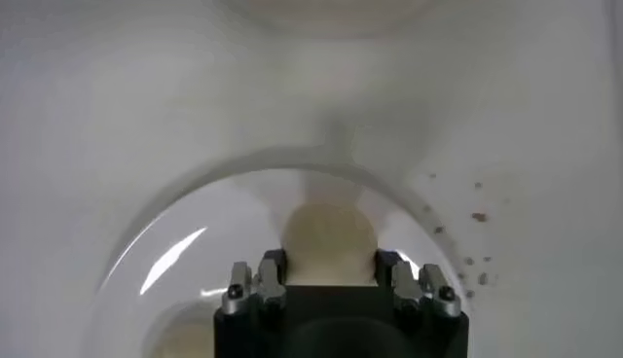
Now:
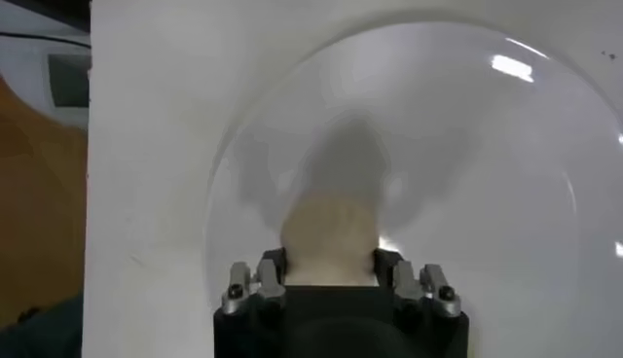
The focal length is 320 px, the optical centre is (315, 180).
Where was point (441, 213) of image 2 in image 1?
hidden
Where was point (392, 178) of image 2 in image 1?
hidden
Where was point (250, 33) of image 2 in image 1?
[117, 182]
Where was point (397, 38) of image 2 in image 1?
[232, 183]
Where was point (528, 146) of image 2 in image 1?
hidden
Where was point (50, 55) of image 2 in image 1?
out of view
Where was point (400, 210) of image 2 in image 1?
hidden
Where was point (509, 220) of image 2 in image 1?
hidden
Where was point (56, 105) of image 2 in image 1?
out of view
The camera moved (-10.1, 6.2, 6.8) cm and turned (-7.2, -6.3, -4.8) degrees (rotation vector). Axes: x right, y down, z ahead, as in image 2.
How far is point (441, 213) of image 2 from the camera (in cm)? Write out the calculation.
Match in image 1: hidden, so can't triangulate
Depth ~ 24.6 cm
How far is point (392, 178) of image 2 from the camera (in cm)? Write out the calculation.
Match in image 1: hidden, so can't triangulate
Depth ~ 24.6 cm
